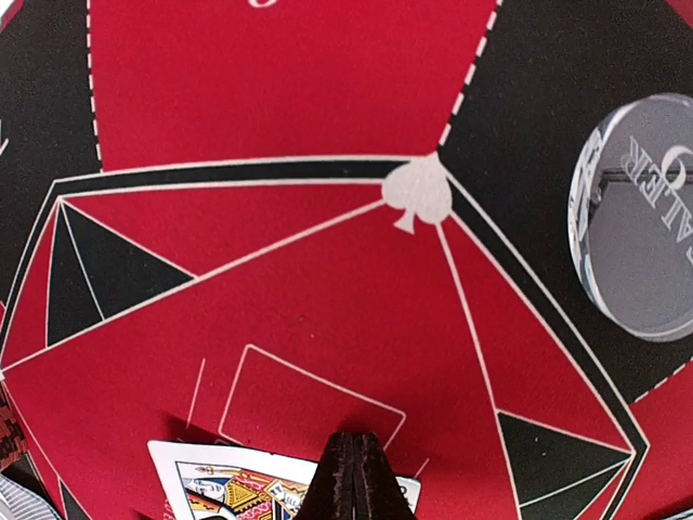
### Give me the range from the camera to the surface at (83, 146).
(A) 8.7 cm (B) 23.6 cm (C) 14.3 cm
(A)

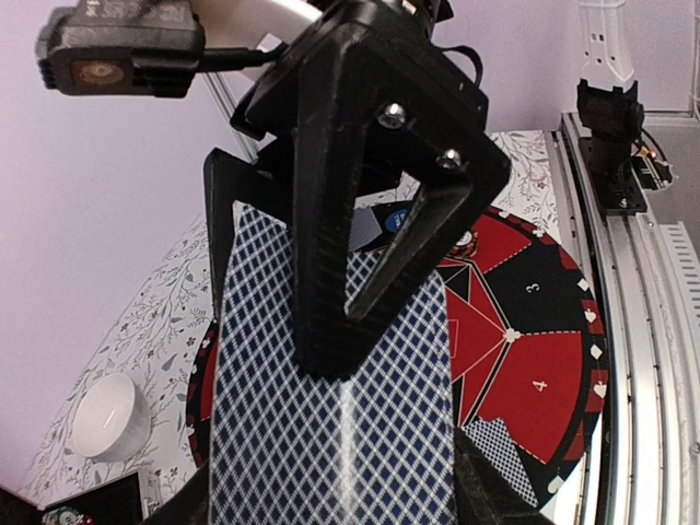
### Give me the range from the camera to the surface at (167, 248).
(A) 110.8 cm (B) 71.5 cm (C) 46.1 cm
(B)

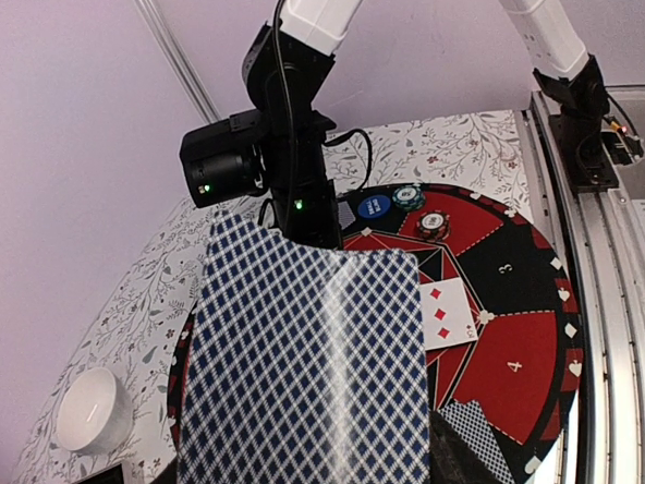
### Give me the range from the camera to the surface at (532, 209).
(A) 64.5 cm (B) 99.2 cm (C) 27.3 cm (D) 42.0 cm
(D)

